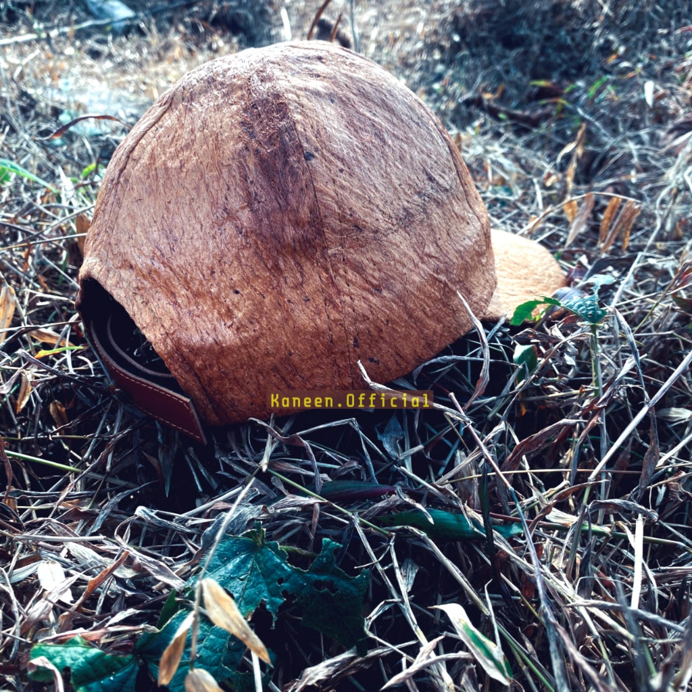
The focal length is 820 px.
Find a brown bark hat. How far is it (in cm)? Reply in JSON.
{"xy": [288, 238], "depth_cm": 34.8}
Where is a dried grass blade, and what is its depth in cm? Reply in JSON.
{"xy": [486, 355], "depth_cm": 35.8}
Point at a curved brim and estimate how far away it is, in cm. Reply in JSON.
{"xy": [520, 273], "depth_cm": 45.3}
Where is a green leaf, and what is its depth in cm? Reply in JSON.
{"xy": [284, 580], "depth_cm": 32.2}
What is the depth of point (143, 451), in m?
0.392
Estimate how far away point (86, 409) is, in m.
0.423
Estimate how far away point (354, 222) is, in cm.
35.2
